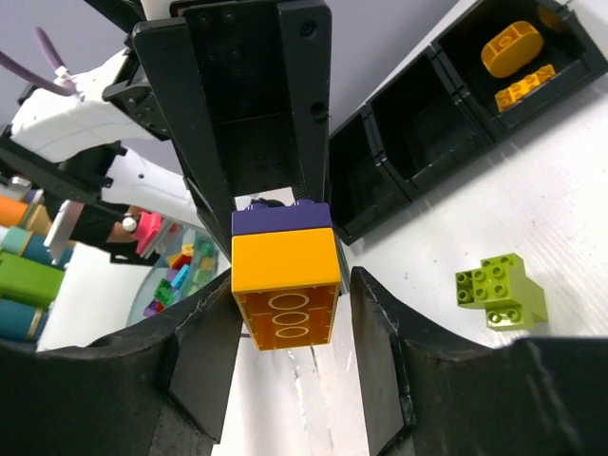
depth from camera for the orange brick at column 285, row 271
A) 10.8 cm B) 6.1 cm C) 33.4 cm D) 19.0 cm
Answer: A
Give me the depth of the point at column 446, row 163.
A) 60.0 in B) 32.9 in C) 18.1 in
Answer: C
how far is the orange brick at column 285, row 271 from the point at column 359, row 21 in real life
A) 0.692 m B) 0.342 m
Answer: A
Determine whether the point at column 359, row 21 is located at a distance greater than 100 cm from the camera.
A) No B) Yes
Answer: A
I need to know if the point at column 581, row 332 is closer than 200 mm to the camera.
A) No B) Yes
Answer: A
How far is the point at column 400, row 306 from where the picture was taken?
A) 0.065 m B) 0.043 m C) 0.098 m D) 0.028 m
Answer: C
